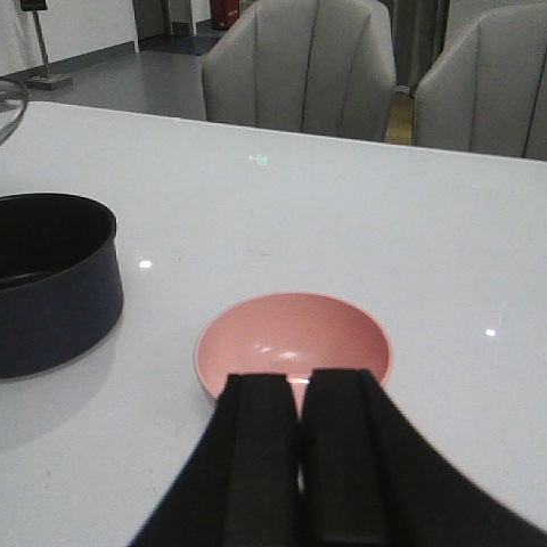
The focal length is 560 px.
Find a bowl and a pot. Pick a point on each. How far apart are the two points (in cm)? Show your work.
Bowl: at (280, 333), depth ≈ 43.7 cm
Pot: at (24, 287), depth ≈ 39.6 cm
Gap across the image ≈ 18.3 cm
Depth gap = 43.7 − 39.6 = 4.1 cm
Total distance = √(gap across the image² + depth gap²) = √(18.3² + 4.1²) = 18.8 cm
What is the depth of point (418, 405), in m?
0.414
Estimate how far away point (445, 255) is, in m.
0.600
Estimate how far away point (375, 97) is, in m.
1.258
